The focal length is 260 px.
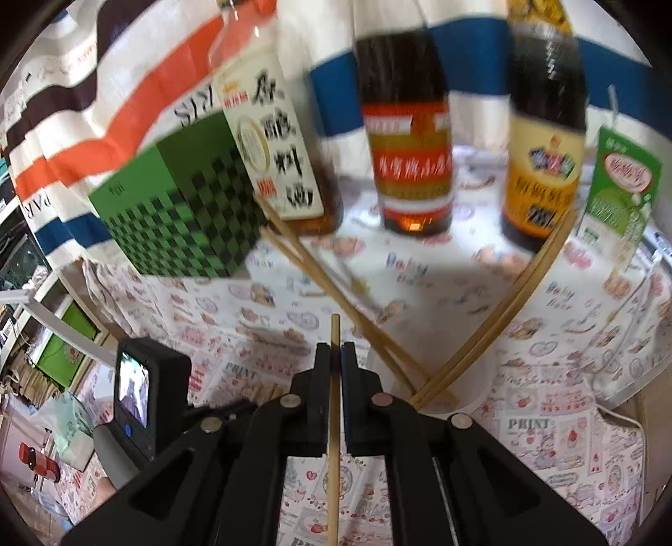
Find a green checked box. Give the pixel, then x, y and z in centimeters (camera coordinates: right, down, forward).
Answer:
(177, 206), at (-11.8, -5.8, 16.1)

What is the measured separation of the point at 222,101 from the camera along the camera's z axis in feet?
0.474

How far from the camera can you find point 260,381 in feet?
0.964

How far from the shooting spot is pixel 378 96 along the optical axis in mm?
128

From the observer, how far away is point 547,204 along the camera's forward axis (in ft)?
0.403

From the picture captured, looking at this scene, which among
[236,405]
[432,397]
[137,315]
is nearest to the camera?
[432,397]

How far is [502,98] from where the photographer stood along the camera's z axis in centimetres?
11.5

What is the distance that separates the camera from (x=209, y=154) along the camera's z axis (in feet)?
0.552

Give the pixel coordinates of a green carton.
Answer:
(622, 189)

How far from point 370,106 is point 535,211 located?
0.133 m

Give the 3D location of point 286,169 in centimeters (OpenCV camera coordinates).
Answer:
(-3.6, -8.6, 17.9)

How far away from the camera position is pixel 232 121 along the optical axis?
0.157 meters

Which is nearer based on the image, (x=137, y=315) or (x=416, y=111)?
(x=416, y=111)

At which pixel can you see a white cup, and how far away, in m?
[471, 403], 0.142 m

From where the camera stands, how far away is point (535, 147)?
106mm

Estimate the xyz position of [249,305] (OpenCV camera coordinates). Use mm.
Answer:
(-94, 24, 275)

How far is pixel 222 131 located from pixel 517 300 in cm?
26.3

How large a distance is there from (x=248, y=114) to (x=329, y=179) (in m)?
0.085

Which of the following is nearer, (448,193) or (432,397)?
(448,193)

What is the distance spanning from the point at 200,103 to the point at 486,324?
379mm
